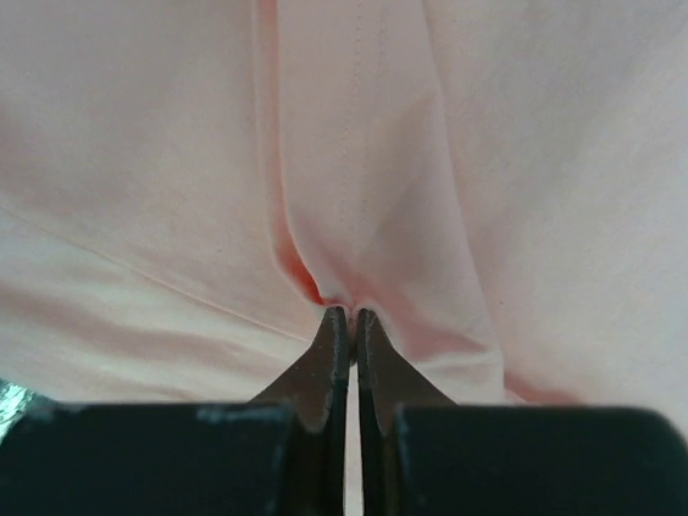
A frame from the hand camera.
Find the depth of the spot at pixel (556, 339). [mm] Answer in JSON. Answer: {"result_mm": 178}
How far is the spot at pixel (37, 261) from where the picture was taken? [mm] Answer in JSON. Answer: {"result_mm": 154}
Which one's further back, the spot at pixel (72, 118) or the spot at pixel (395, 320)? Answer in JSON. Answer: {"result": "spot at pixel (395, 320)"}
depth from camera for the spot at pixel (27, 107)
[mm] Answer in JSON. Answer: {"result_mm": 134}
